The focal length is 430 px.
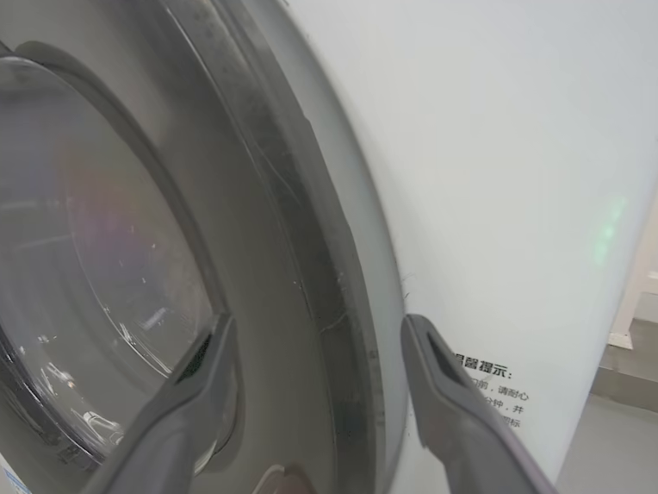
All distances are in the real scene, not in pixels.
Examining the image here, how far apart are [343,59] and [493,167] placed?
62 mm

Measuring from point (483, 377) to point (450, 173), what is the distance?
0.259ft

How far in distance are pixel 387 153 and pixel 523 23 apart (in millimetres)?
54

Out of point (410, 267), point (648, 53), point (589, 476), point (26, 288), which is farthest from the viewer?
point (589, 476)

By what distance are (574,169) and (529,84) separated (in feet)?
0.092

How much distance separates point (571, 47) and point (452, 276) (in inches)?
3.06

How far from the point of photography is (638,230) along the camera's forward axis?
126 millimetres

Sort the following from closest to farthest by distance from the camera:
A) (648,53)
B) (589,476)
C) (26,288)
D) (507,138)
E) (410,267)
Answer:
(648,53) < (507,138) < (410,267) < (26,288) < (589,476)

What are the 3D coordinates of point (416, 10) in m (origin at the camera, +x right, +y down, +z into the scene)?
(0.026, -0.072, 0.132)

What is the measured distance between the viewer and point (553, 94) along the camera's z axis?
0.406 feet

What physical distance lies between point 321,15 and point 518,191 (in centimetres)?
8.8

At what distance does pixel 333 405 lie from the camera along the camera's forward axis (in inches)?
5.07

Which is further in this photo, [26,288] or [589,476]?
[589,476]

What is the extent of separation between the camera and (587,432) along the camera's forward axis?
81.0cm

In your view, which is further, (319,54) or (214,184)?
(319,54)

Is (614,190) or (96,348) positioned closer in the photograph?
(614,190)

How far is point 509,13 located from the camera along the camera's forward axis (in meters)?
0.122

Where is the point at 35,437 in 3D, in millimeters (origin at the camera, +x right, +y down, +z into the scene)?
(-255, 165, 339)

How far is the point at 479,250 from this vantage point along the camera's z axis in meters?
0.148

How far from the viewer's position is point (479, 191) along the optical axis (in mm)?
142

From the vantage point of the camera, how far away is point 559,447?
0.159 meters

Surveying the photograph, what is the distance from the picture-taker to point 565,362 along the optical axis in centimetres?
14.8

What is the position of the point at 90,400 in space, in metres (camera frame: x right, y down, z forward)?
(-0.207, 0.133, 0.346)
